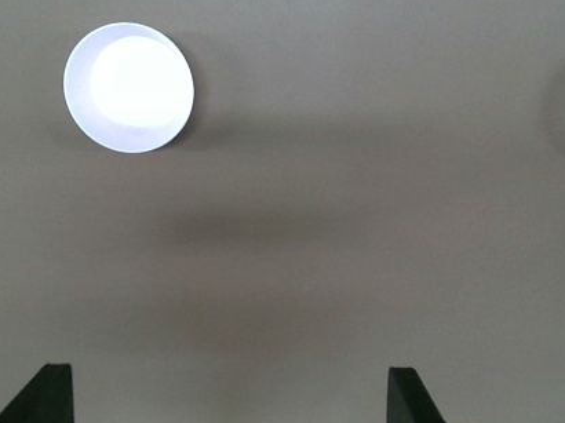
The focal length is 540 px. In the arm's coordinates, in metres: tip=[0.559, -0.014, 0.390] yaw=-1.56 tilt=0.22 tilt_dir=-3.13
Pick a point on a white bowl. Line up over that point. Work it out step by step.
White bowl: pixel (128, 87)
Going straight down, the gripper lands at: (254, 117)
Error right in the picture ≈ -0.126 m
Error up in the picture ≈ 0.034 m
Picture right, in the arm's axes = (cos(yaw), sin(yaw)) = (cos(-1.56), sin(-1.56)) = (0.011, -1.000)
Picture up, in the arm's axes = (-sin(yaw), cos(yaw)) = (1.000, 0.011)
Move = error right * picture right + error up * picture up = -0.126 * (0.011, -1.000) + 0.034 * (1.000, 0.011) = (0.033, 0.126) m
Goal = tip + move = (0.559, -0.014) + (0.033, 0.126) = (0.592, 0.112) m
Length of the move = sqrt(0.033^2 + 0.126^2) = 0.130 m
Lined up already (within 0.02 m)? 0.130 >= 0.02, so no
